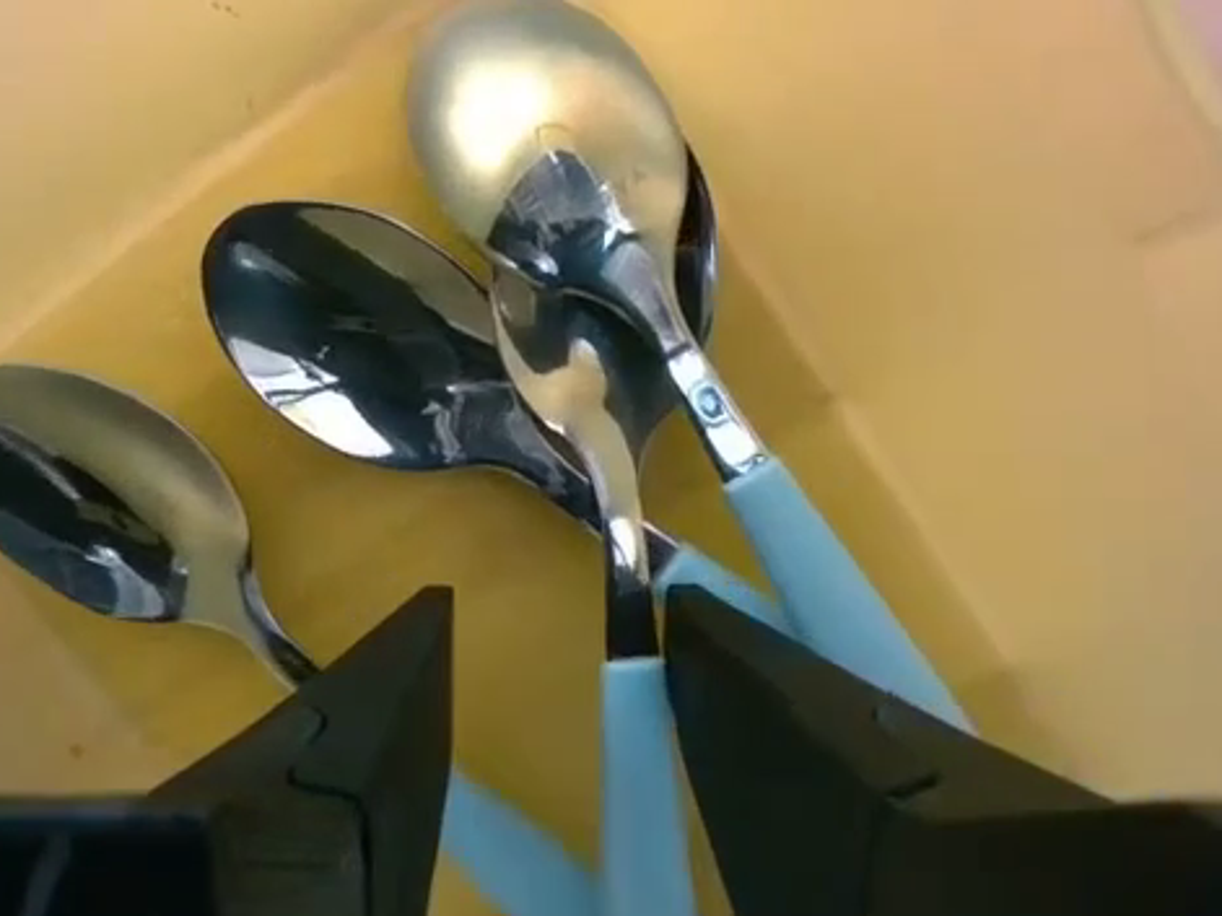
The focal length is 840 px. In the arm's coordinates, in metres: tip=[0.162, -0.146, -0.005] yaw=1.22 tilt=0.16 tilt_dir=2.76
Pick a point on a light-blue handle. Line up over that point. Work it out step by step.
Light-blue handle: at (626, 756)
Going straight down, the gripper lands at: (560, 602)
Gap right in the image ~ 0.006 m
Gap up in the image ~ -0.011 m
Image right, in the arm's axes = (cos(yaw), sin(yaw)) = (cos(1.22), sin(1.22)) = (0.344, 0.939)
Image up, in the arm's axes = (-sin(yaw), cos(yaw)) = (-0.939, 0.344)
Move = gap right * image right + gap up * image up = 0.006 * (0.344, 0.939) + (-0.011) * (-0.939, 0.344) = (0.012, 0.002) m
Goal = tip + move = (0.162, -0.146) + (0.012, 0.002) = (0.174, -0.144) m
Distance to move = sqrt(0.012**2 + 0.002**2) = 0.012 m
Lined up before the move (within 0.02 m)? 0.012 < 0.02, so yes
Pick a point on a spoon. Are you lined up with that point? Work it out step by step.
Spoon: at (97, 494)
Going straight down, the gripper lands at: (560, 602)
Gap right in the image ~ -0.057 m
Gap up in the image ~ 0.019 m
Image right, in the arm's axes = (cos(yaw), sin(yaw)) = (cos(1.22), sin(1.22)) = (0.344, 0.939)
Image up, in the arm's axes = (-sin(yaw), cos(yaw)) = (-0.939, 0.344)
Move = gap right * image right + gap up * image up = -0.057 * (0.344, 0.939) + 0.019 * (-0.939, 0.344) = (-0.037, -0.047) m
Goal = tip + move = (0.162, -0.146) + (-0.037, -0.047) = (0.125, -0.193) m
Distance to move = sqrt((-0.037)**2 + (-0.047)**2) = 0.060 m
Lined up (within 0.02 m)? 0.060 >= 0.02, so no
